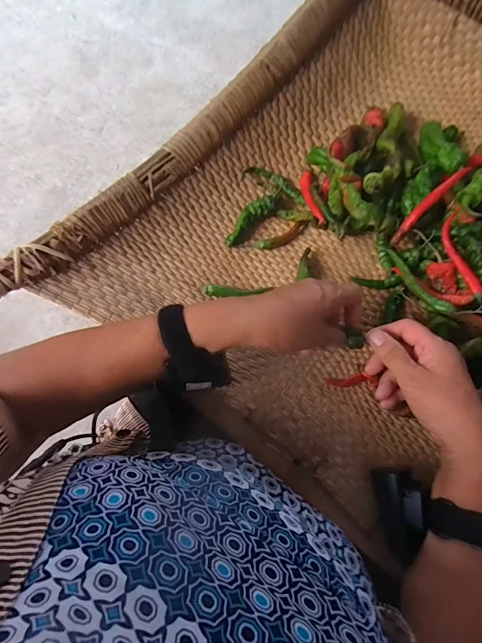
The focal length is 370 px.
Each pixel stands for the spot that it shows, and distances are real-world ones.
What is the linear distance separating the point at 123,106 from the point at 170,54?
31.2 centimetres

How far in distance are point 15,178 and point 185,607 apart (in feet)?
4.140

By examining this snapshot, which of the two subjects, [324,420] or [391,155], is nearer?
[324,420]

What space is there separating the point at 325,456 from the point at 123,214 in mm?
342

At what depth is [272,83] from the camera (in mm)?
465

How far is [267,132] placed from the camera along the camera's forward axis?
491 mm

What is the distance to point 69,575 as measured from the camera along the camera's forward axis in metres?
0.183

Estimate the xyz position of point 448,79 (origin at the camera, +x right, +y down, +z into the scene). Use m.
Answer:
(0.291, -0.339, 0.522)

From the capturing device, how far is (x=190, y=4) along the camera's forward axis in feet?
4.823

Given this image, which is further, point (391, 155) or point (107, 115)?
point (107, 115)

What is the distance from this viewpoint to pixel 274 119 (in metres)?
0.491

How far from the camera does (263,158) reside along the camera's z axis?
0.499 meters

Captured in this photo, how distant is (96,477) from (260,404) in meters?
0.185

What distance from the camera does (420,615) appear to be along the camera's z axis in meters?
0.282

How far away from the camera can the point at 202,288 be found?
0.437 meters

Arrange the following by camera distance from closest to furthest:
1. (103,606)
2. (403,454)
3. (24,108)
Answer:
1. (103,606)
2. (403,454)
3. (24,108)

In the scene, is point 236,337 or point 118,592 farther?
point 236,337

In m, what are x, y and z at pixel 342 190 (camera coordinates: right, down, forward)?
(0.123, -0.159, 0.451)

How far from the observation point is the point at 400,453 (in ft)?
1.257

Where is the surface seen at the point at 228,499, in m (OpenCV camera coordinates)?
(-0.009, 0.125, 0.262)

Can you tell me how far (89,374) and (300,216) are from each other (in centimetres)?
31.6

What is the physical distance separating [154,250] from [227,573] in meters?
0.345

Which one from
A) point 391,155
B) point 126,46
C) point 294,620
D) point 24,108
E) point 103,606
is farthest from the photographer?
point 126,46
